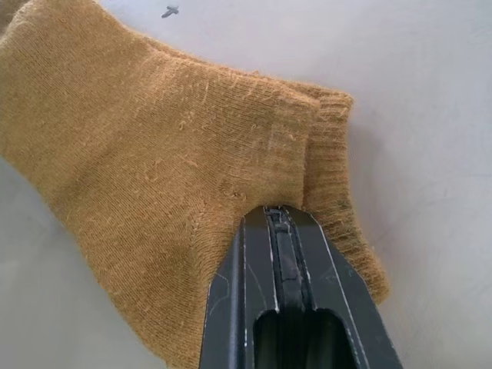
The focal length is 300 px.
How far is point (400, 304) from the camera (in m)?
0.091
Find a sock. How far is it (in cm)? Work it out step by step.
Location: (149, 145)
Opposite edges: (43, 197), (344, 139)
Size in pixels = √((344 - 43)² + (197 - 139)²) = 307 px
Physical size ≈ 10.8 cm
Distance from the camera = focal length × physical size / size in pixels = 300 × 10.8 / 307 = 10.6 cm
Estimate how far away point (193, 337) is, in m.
0.089
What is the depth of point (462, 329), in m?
0.087
